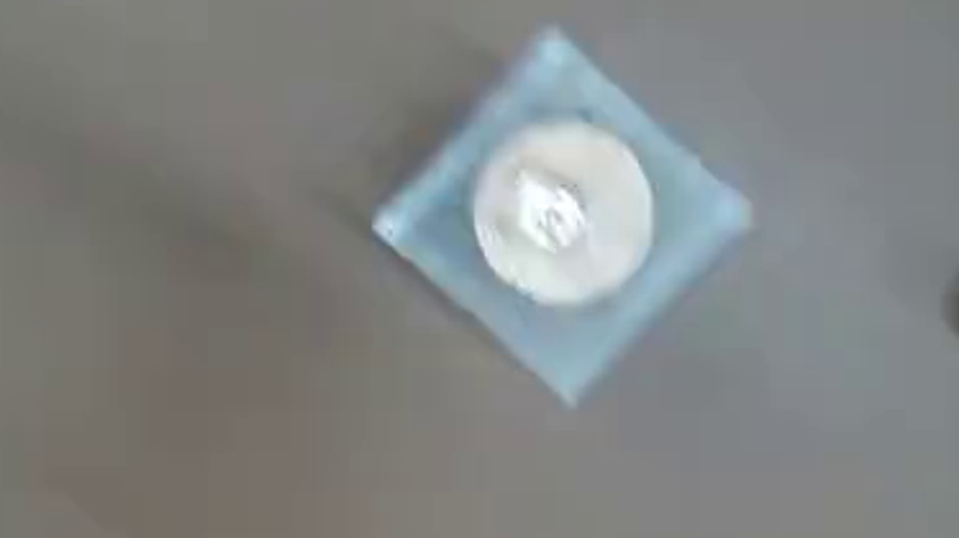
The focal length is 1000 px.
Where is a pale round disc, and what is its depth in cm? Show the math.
Pixel: (562, 195)
Opposite edges: (564, 121), (564, 306)
Apparent size = 306 - 121 = 185 px
Real size ≈ 8.6 cm
Distance = focal length × real size / apparent size = 1000 × 8.6 / 185 = 46.5 cm
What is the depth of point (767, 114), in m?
0.572
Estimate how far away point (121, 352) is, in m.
0.614
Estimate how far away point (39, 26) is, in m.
0.605
